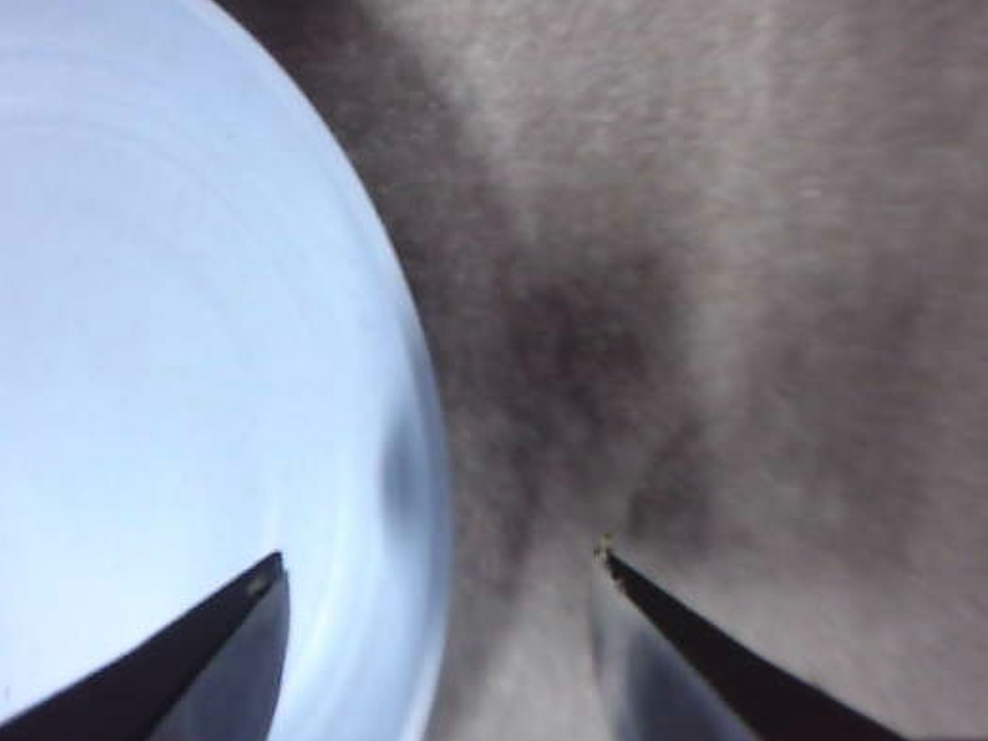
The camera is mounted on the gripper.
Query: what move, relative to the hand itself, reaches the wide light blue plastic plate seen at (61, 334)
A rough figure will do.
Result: Left 8 centimeters, up 2 centimeters and forward 6 centimeters
